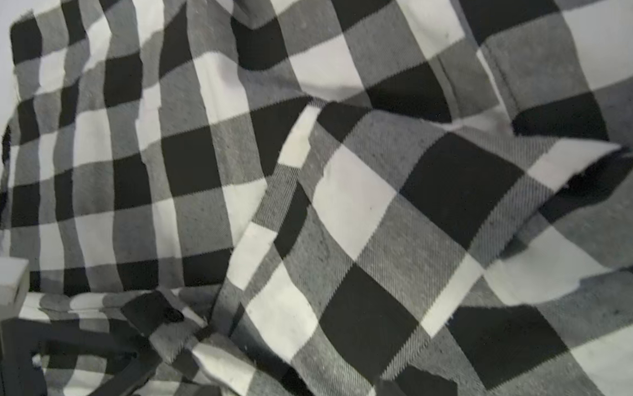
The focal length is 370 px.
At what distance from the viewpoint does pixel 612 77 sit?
7.04 inches

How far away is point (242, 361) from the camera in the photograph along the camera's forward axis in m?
0.21

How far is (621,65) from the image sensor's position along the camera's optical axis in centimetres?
17.8

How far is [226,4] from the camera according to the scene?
25.2 cm

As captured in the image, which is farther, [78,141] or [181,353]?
[78,141]

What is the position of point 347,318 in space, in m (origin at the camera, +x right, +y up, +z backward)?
(0.015, -0.057, -0.191)

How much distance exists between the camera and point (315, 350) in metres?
0.20

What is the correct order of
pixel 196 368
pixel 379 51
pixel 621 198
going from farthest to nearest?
1. pixel 379 51
2. pixel 196 368
3. pixel 621 198

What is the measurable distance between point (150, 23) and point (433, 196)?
0.801 feet

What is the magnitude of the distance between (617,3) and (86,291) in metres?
0.40

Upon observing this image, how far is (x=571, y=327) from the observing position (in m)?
0.18

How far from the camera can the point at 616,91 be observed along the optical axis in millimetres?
178

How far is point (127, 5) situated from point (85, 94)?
0.08 meters

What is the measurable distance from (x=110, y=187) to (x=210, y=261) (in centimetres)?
11.4

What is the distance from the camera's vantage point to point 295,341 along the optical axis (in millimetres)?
208

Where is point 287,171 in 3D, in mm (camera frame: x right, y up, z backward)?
(-19, 16, -231)

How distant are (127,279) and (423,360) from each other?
22.9 cm

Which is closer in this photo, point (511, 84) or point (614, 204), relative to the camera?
point (614, 204)

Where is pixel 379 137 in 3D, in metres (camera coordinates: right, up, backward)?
(0.032, 0.030, -0.197)

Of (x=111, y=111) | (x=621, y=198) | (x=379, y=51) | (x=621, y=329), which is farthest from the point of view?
(x=111, y=111)

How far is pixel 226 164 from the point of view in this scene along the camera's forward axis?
247mm

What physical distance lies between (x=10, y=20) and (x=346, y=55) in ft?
1.44

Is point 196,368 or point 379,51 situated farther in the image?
point 379,51
